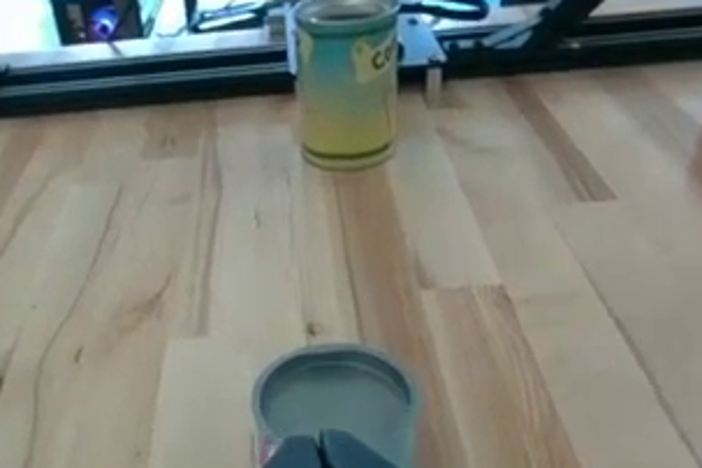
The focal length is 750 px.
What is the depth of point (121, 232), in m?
0.472
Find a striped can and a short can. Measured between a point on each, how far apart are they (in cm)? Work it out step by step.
Striped can: at (346, 22), depth ≈ 45.9 cm
Short can: at (332, 388), depth ≈ 30.6 cm
Difference in the image plane ≈ 21.5 cm
Depth difference = 45.9 - 30.6 = 15.3 cm
Distance = √(difference in the image plane² + depth difference²) = √(21.5² + 15.3²) = 26.4 cm
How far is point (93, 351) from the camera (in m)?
0.381
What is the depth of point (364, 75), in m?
0.476
